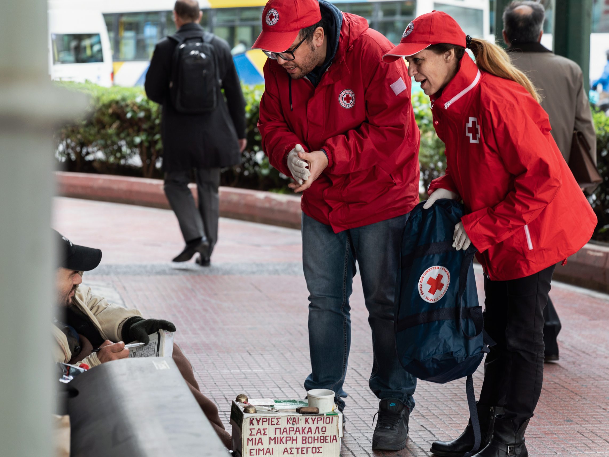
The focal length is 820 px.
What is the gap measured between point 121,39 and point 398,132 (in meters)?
18.9

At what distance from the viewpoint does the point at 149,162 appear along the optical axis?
39.3 ft

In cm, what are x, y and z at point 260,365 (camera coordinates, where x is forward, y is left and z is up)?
(444, 24, -74)

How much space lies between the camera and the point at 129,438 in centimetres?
191

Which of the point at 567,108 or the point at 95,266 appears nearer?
the point at 95,266

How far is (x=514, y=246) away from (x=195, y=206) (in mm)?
4404

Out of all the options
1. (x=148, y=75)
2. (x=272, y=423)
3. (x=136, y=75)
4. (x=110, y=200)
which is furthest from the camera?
(x=136, y=75)

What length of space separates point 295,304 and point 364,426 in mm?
2365

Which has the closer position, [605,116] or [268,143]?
[268,143]

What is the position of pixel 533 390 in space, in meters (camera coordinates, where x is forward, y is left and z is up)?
(3.04, -0.85, -0.60)

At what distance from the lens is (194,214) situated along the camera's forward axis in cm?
703

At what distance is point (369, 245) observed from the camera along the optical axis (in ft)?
10.8

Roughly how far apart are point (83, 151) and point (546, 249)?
11.0 m

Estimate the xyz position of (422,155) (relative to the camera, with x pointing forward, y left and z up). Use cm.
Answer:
(866, -125, 77)

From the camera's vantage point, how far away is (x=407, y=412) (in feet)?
11.1

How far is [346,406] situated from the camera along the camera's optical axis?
3848mm

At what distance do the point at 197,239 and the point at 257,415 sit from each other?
4.27 meters

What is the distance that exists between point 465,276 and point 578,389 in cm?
156

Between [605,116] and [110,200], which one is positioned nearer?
[605,116]

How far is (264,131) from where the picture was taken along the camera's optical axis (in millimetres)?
3383

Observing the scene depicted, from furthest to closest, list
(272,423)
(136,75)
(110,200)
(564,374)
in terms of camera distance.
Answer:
(136,75) > (110,200) > (564,374) > (272,423)

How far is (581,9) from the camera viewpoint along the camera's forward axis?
6188 mm

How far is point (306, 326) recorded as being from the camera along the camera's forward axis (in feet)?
17.3
